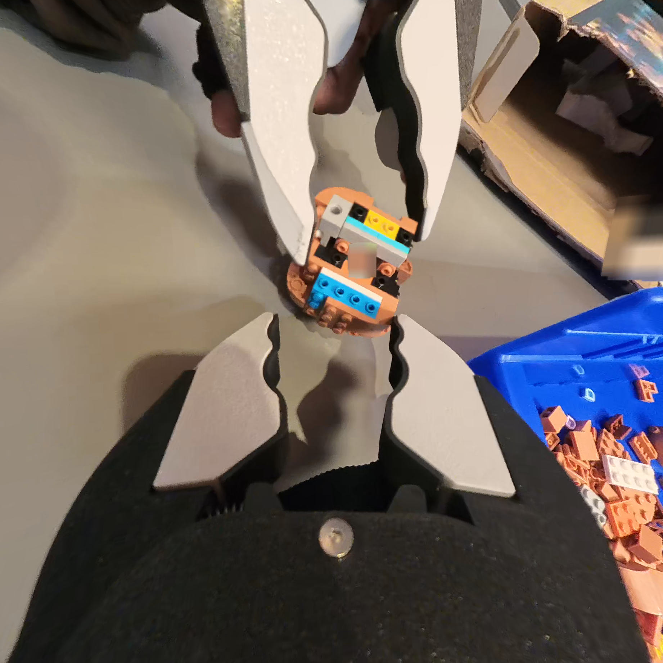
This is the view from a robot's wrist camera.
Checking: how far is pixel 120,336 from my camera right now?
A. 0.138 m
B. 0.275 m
A.
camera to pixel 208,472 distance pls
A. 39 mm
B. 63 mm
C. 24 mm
B.
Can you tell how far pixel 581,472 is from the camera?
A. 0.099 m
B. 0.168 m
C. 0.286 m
B.
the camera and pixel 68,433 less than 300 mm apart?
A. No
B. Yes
B.
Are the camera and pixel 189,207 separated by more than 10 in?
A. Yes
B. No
B.
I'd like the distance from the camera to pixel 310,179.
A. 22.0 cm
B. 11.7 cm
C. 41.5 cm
B.
